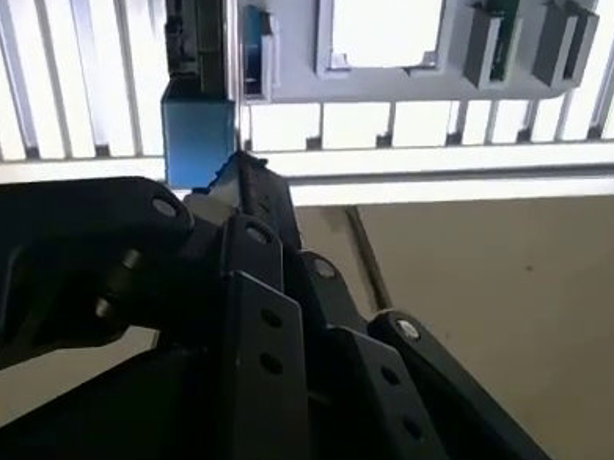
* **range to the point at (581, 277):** 145.6 centimeters
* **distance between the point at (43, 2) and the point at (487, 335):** 141.4 centimeters
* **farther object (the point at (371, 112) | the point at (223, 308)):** the point at (371, 112)
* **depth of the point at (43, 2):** 28.9 centimeters
